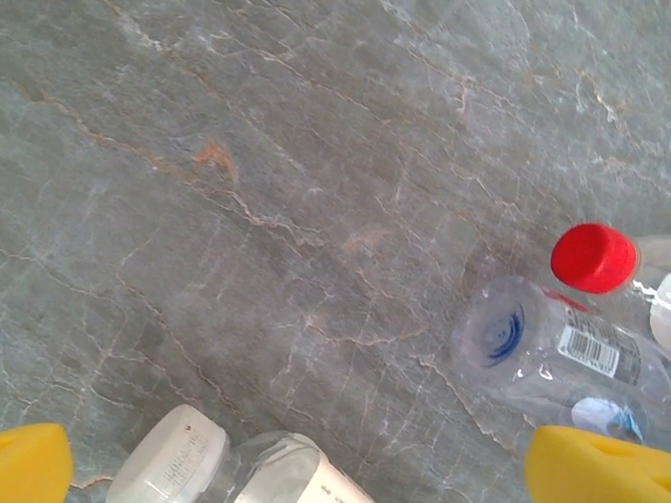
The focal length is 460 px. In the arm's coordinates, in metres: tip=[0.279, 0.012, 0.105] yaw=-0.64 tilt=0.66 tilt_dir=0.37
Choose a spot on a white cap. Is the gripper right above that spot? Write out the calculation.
White cap: pixel (165, 487)
Where the gripper would land: (207, 387)
Offset right in the picture: about -0.020 m
Offset up in the picture: about -0.024 m
Picture right, in the arm's axes = (cos(yaw), sin(yaw)) = (cos(-0.64), sin(-0.64)) = (0.802, -0.597)
Picture up, in the arm's axes = (-sin(yaw), cos(yaw)) = (0.597, 0.802)
Move = offset right * picture right + offset up * picture up = -0.020 * (0.802, -0.597) + (-0.024) * (0.597, 0.802) = (-0.030, -0.007) m
Goal = tip + move = (0.279, 0.012) + (-0.030, -0.007) = (0.249, 0.005) m
Length of the move = sqrt((-0.030)^2 + (-0.007)^2) = 0.031 m
Lined up (within 0.02 m)? 0.031 >= 0.02, so no
